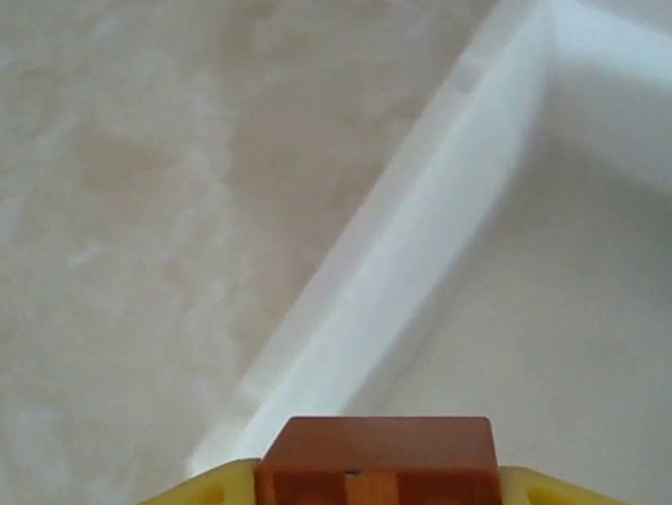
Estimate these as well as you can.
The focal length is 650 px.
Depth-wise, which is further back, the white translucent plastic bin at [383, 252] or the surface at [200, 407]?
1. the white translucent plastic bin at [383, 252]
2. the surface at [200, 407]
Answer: 2.
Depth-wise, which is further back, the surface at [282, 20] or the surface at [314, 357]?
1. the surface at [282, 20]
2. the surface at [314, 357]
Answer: 1.
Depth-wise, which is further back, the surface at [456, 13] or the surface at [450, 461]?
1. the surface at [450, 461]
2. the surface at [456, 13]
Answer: 2.
